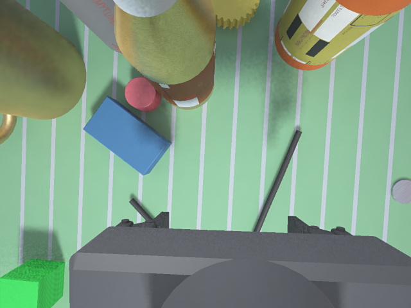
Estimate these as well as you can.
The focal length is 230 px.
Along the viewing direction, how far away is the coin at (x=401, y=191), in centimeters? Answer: About 22.2 cm.
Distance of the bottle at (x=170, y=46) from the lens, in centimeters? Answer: About 10.5 cm.
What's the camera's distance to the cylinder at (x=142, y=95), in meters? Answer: About 0.206 m.
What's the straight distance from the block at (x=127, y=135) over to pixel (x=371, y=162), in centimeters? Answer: About 23.6 cm.
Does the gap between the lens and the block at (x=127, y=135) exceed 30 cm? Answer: No.
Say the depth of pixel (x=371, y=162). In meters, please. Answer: About 0.224 m.
